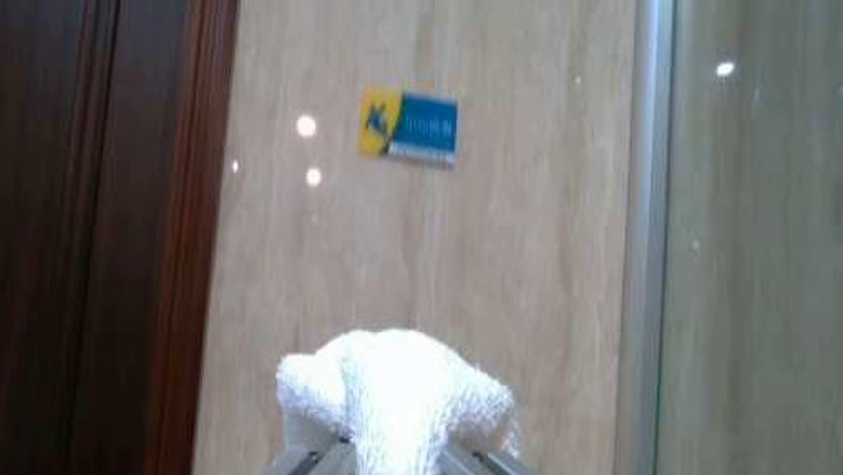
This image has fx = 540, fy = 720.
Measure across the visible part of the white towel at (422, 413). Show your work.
Actual size ≈ 8.6 cm
Opposite edges: (282, 413), (513, 413)
Apparent size = 513 − 282 = 231 px
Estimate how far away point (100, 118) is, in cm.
74.0
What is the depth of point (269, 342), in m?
0.640
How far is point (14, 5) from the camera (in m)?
0.744
